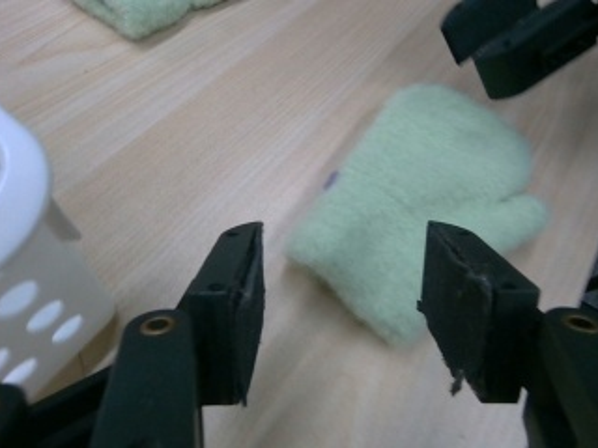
- From the surface at (595, 34), how far is the surface at (277, 215)?
a: 13.5 cm
b: 22.9 cm
- a
- Kindly provide the distance between the surface at (417, 135) and the surface at (210, 346).
a: 4.4 cm
b: 7.5 cm
c: 12.8 cm
d: 2.5 cm
- c
- Can you tell how far the surface at (277, 215) is from the camera?
a: 16.7 cm
b: 24.4 cm
- a
- I want to know how far the surface at (210, 346) is from the camera.
a: 3.4 cm
b: 7.3 cm
- b
- Could you estimate how far the surface at (595, 34) is from the camera?
a: 14.1 cm
b: 29.1 cm
- a
